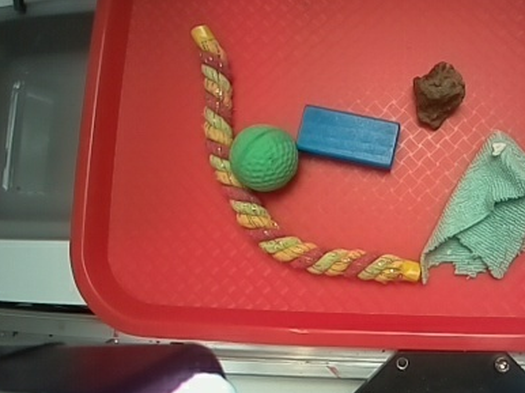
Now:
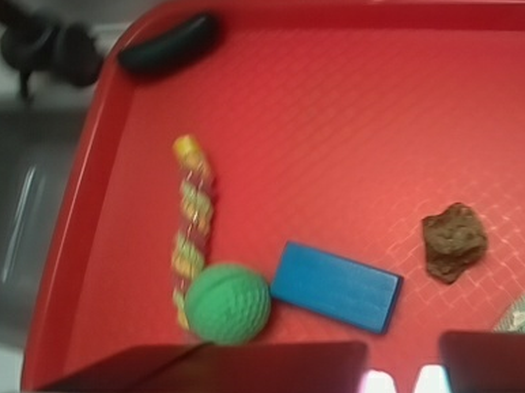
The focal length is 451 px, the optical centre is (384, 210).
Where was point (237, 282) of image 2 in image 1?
[274, 134]
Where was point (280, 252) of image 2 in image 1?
[297, 117]
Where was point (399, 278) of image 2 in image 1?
[398, 126]
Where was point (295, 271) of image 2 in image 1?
[314, 128]
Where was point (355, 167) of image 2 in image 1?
[352, 45]
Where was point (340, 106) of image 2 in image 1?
out of view
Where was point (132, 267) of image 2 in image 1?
[163, 143]
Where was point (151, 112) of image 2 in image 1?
[158, 8]
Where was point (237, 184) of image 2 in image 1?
[250, 65]
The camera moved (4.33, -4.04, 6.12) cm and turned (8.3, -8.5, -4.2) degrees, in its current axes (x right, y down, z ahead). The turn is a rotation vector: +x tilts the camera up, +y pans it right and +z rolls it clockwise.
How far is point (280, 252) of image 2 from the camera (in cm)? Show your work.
Match in image 1: (297, 117)
Lens distortion: small
Without the rotation = (297, 117) rotated by (-8.3, 8.5, 4.2) degrees = (370, 181)
Shift in x = 370 − 280 = 90 px
Pixels from centre = 370 − 384 = -14 px
Depth = (focal length × move right − pixels from centre × move ahead) ÷ shift = (451 × 4.33 − (-14) × 6.12) ÷ 90 = (1952.83 − (-85.68)) ÷ 90 = 2038.51 ÷ 90 = 22.7 cm
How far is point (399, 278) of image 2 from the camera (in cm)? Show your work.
Match in image 1: (398, 126)
Lens distortion: small
Without the rotation = (398, 126) rotated by (-8.3, 8.5, 4.2) degrees = (469, 195)
Shift in y = 195 − 278 = -83 px
Pixels from centre = 195 − 210 = -15 px
Depth = (focal length × move down − pixels from centre × move ahead) ÷ shift = (451 × (-4.04) − (-15) × 6.12) ÷ (-83) = (-1822.04 − (-91.8)) ÷ (-83) = -1730.24 ÷ (-83) = 20.8 cm
